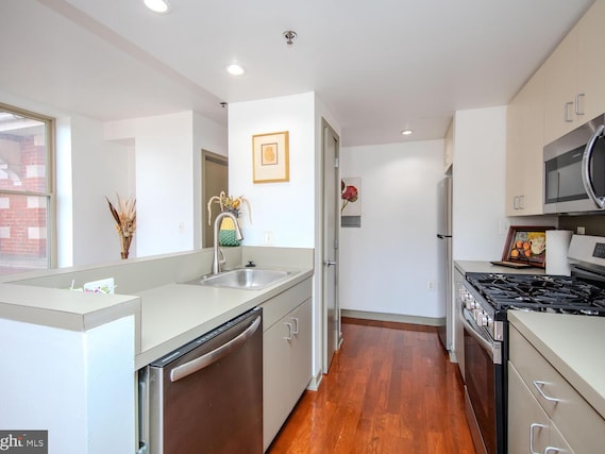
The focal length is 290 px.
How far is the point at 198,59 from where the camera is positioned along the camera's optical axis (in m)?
1.78

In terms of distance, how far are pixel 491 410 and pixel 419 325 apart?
2383 mm

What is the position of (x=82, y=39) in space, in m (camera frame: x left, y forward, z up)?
(1.37, 1.86, 1.17)

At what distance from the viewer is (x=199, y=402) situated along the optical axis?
0.98 m

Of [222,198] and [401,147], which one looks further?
[401,147]

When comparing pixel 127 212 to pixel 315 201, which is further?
pixel 127 212

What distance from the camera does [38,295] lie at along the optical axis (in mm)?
786

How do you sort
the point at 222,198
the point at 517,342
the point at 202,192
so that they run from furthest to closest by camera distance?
the point at 202,192 > the point at 222,198 > the point at 517,342

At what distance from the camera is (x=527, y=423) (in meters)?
0.98

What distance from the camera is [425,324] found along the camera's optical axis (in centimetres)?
349

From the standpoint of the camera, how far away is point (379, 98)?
2283mm

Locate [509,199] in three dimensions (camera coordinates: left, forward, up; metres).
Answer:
(-1.69, 2.26, 0.22)

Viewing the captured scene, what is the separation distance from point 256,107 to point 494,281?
6.92 feet

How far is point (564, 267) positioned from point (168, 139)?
360 cm

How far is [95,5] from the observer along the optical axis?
1344mm

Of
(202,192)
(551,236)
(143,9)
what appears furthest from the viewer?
(202,192)

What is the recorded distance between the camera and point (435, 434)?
1701mm

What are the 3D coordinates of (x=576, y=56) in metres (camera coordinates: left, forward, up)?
(-1.33, 1.33, 0.83)

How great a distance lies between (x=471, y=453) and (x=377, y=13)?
7.65ft

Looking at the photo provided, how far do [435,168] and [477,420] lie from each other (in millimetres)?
2724

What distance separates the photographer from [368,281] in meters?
3.74

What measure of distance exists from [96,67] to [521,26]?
2.75 metres

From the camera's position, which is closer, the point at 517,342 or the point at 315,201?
the point at 517,342
